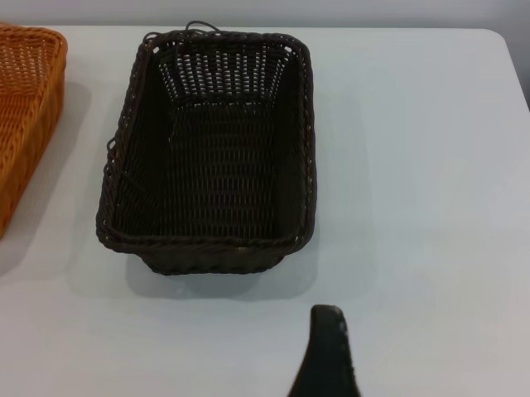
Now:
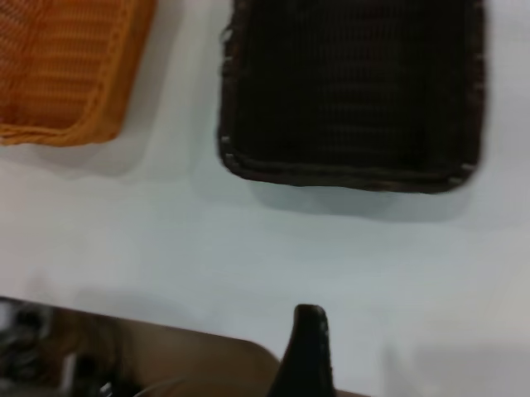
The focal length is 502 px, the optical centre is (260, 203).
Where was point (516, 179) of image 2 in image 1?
[346, 253]
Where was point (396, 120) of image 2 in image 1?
[251, 212]
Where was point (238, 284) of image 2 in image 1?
[107, 362]
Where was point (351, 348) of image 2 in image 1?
out of view
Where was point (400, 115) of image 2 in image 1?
[254, 208]
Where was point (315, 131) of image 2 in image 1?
[185, 221]
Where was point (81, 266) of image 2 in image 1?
out of view
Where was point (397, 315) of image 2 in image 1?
[258, 374]
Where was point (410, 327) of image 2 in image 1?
[270, 384]
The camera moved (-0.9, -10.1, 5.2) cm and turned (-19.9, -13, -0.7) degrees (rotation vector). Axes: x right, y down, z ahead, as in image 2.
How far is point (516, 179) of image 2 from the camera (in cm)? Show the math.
Same point in image 1: (346, 253)
Lens distortion: small
Corrected for the turn = (346, 253) rotated by (19.9, 13, 0.7) degrees = (476, 74)
Parallax in y = 74 - 179 = -105 px
Pixels from centre = 74 - 203 = -129 px
Depth = (focal length * move down - pixels from centre * move ahead) / parallax = (502 * (-10.1) - (-129) * 5.2) / (-105) = (-5070.2 - (-670.8)) / (-105) = -4399.4 / (-105) = 41.9 cm
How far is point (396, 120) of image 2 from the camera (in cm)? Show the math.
Same point in image 1: (251, 212)
Lens distortion: small
Corrected for the turn = (251, 212) rotated by (19.9, 13, 0.7) degrees = (372, 29)
Parallax in y = 29 - 120 = -91 px
Pixels from centre = 29 - 203 = -174 px
Depth = (focal length * move down - pixels from centre * move ahead) / parallax = (502 * (-10.1) - (-174) * 5.2) / (-91) = (-5070.2 - (-904.8)) / (-91) = -4165.4 / (-91) = 45.8 cm
